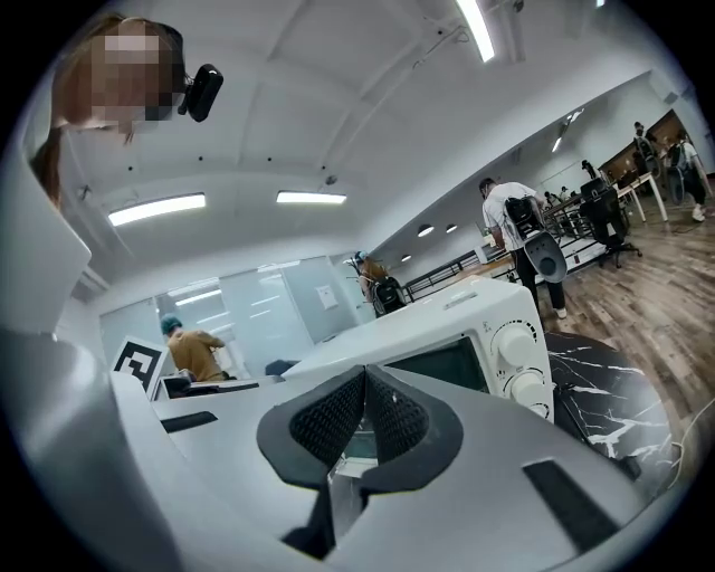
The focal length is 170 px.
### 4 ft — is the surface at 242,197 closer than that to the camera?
No.

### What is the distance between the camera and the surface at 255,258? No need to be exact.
9 ft.

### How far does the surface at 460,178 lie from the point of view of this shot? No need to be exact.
8 ft.

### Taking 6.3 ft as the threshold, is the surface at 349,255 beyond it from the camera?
Yes.

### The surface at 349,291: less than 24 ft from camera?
Yes.

